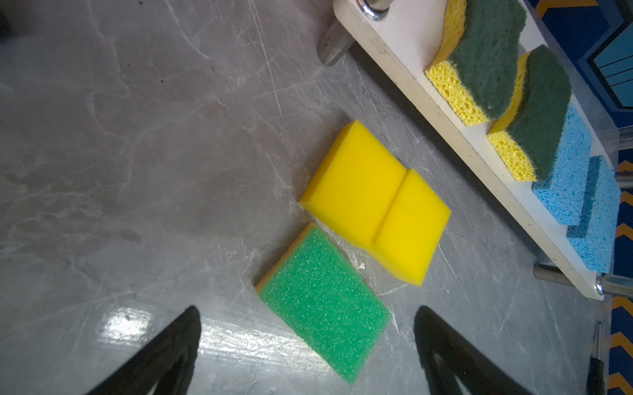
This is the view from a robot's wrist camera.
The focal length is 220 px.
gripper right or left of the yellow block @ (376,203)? left
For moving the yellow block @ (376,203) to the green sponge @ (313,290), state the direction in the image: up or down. down
